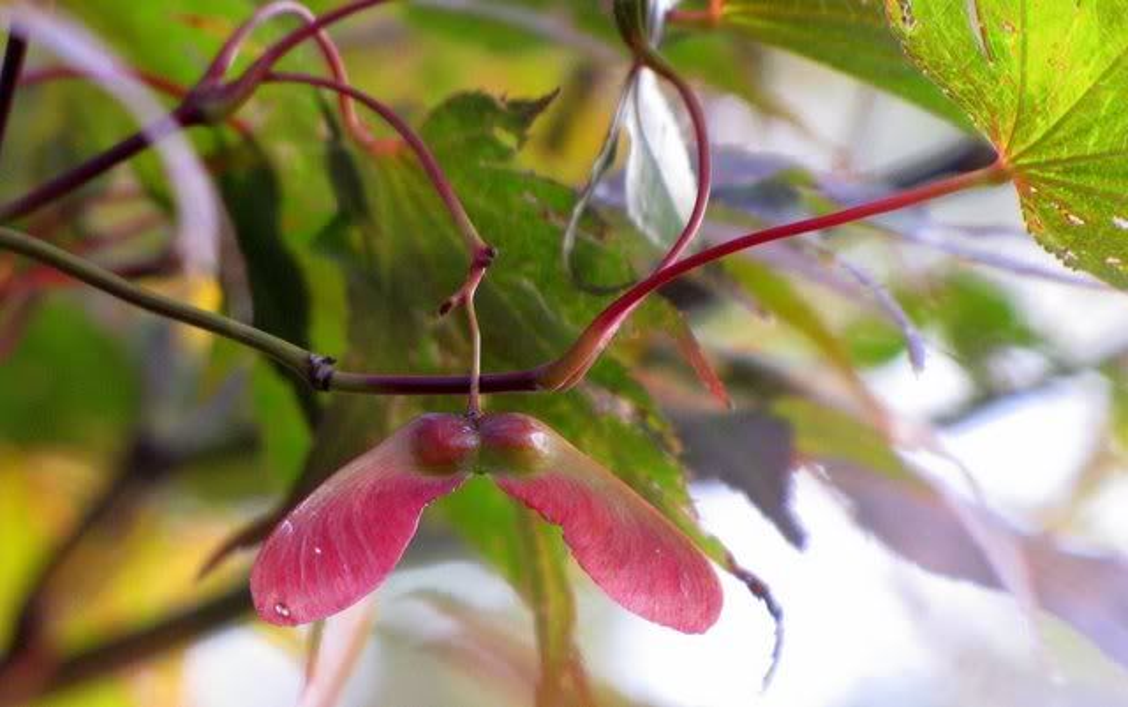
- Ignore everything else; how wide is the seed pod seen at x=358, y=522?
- 0.007 m
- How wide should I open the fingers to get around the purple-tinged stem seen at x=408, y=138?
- 0.001 m
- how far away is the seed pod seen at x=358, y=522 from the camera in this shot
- 0.136 m
